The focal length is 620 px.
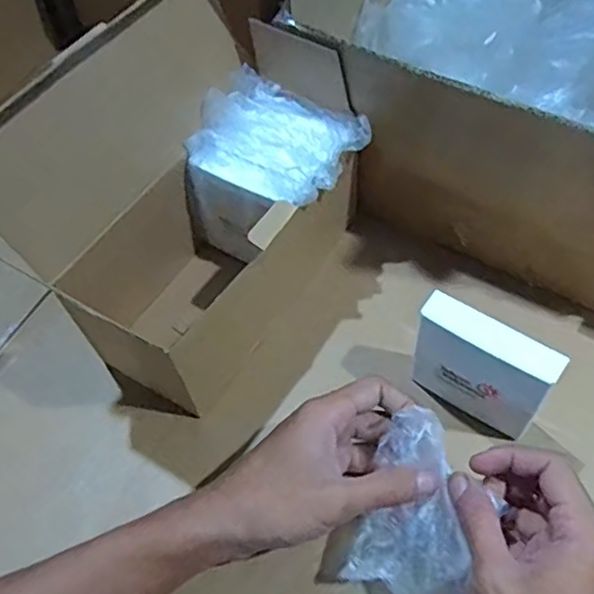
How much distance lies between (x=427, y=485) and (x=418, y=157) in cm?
23.1

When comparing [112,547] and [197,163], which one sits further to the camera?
[197,163]

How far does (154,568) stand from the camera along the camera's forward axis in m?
0.318

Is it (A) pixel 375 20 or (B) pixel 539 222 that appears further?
(A) pixel 375 20

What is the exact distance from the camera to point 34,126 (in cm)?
35.4

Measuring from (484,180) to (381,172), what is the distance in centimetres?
8.0

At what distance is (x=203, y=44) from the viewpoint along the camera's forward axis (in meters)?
0.423

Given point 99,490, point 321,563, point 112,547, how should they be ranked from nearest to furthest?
point 112,547, point 321,563, point 99,490

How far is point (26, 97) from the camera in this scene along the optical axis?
342mm

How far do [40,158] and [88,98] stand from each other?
4.5 centimetres

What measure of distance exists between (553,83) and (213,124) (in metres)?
0.256

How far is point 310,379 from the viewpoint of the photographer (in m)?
0.437

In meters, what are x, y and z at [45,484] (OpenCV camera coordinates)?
(-0.161, 0.122, 0.405)

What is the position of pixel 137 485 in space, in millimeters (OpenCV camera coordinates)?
(-105, 126, 413)

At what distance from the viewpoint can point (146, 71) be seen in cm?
39.9

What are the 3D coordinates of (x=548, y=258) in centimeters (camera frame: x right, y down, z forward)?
(18.3, -2.8, 43.9)

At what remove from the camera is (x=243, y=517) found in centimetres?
32.1

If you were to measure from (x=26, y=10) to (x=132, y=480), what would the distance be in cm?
46.8

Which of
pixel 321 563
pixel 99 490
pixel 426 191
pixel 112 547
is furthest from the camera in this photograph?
pixel 426 191

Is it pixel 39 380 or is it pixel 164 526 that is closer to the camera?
pixel 164 526

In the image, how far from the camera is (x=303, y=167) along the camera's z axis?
1.342 ft

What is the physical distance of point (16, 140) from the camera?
349 mm

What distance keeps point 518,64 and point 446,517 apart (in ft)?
1.167
